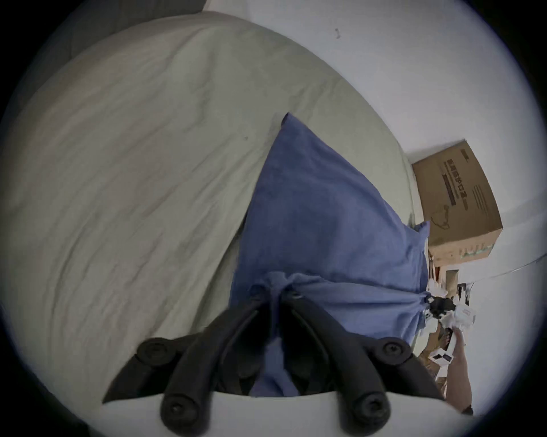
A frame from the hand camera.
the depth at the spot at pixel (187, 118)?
116 millimeters
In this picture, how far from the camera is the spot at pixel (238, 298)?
107 millimeters
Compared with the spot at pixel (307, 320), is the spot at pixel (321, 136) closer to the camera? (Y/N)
N
